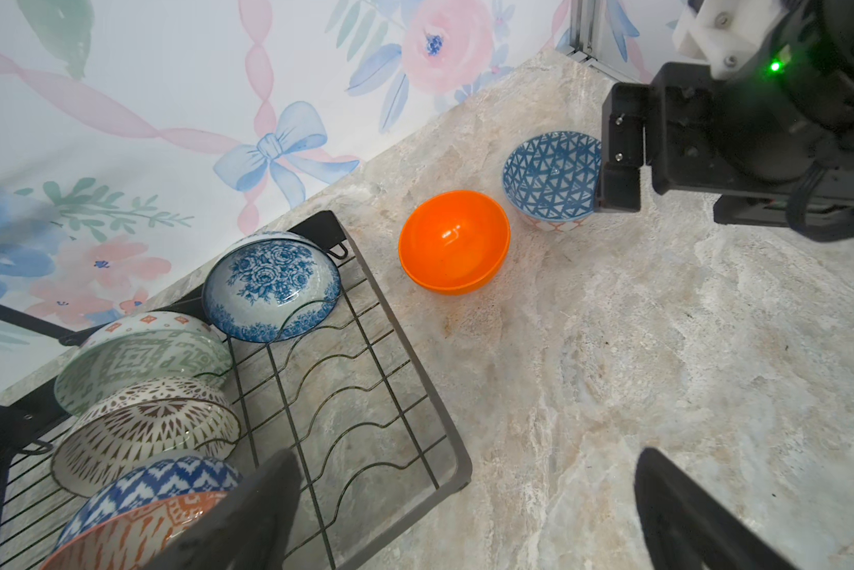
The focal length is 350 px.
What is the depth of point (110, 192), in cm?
38.5
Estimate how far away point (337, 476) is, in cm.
30.7
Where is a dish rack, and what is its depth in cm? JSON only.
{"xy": [332, 394], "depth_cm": 32.0}
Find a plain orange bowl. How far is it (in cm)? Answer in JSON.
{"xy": [456, 231], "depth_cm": 37.4}
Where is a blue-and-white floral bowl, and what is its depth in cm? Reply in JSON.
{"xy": [274, 282], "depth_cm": 37.6}
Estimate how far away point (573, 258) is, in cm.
37.0
